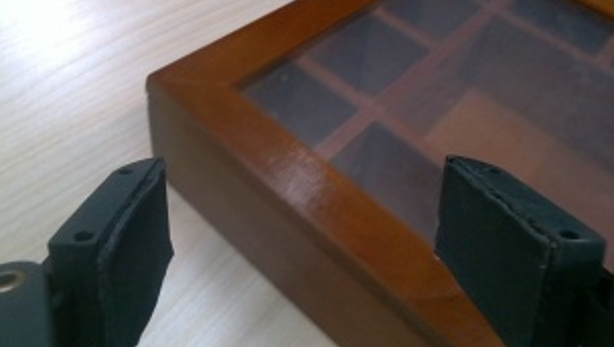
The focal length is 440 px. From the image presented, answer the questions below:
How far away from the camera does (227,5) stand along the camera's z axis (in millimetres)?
299

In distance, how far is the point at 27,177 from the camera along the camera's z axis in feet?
0.631

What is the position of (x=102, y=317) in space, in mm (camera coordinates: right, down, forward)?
(-32, 23, 66)

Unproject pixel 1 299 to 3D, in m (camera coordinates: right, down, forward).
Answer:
(-0.043, 0.018, 0.058)

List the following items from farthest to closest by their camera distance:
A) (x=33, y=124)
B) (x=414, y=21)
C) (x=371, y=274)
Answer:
1. (x=414, y=21)
2. (x=33, y=124)
3. (x=371, y=274)

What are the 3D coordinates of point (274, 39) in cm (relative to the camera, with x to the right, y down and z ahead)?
(-1.5, -5.9, 19.2)

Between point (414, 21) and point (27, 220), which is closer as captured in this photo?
point (27, 220)

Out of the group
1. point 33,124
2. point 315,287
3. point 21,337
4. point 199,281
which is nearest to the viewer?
point 21,337

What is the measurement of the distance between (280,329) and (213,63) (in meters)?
0.111

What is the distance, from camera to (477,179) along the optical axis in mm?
92

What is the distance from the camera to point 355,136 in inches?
7.00

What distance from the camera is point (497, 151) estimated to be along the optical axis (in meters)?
0.194

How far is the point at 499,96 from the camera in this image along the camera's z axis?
215mm

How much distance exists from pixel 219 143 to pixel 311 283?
0.061m

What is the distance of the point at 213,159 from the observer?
16.0cm

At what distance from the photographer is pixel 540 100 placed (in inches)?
8.68

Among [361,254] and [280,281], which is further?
[280,281]

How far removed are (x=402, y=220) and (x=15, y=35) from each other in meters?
0.242

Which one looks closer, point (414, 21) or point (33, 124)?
point (33, 124)

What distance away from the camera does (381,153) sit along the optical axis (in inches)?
6.94

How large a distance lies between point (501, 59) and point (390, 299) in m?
0.155

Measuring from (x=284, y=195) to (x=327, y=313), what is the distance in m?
0.053

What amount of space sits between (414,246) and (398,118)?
0.213 ft
